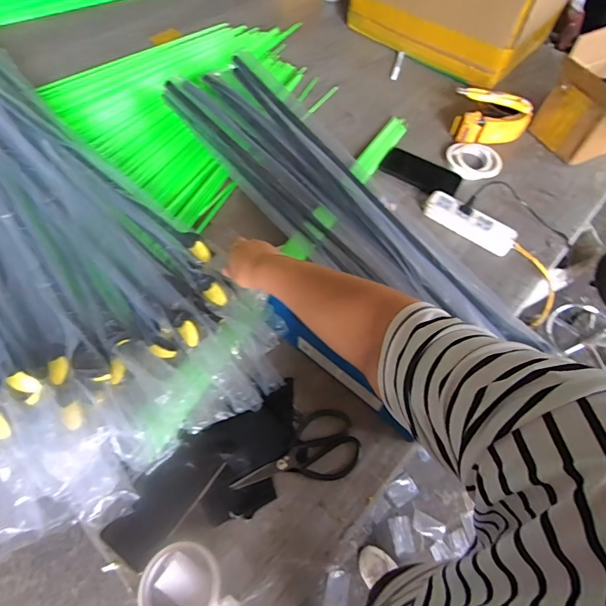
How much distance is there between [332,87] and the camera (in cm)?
92.1

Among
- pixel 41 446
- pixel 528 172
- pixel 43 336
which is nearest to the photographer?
pixel 41 446

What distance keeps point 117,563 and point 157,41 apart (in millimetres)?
1139

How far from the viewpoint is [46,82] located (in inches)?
35.63

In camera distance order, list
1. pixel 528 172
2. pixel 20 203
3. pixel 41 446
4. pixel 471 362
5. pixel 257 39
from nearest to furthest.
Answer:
1. pixel 471 362
2. pixel 41 446
3. pixel 20 203
4. pixel 528 172
5. pixel 257 39

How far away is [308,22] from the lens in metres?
1.02

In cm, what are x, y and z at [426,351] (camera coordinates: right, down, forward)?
(9.6, 3.7, 30.6)

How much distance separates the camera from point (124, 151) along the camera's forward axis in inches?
31.14

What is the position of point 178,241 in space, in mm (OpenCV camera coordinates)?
(-198, -99, 643)

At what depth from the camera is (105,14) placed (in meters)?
1.06

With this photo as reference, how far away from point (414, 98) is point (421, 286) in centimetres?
54.3

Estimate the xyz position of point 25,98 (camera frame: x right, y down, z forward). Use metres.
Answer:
(-0.543, -0.402, 0.785)

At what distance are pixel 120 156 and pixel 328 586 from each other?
46.11 inches

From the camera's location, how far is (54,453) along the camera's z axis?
0.50 metres

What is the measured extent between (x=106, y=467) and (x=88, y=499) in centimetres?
4.5

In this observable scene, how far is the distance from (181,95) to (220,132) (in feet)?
0.43

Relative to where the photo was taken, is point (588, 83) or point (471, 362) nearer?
point (471, 362)

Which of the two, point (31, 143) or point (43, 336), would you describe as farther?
point (31, 143)

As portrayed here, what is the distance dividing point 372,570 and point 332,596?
0.14 meters

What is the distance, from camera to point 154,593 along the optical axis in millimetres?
480

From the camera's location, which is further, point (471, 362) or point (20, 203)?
point (20, 203)

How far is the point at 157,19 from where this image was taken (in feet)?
3.48

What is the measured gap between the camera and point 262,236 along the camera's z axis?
0.71m
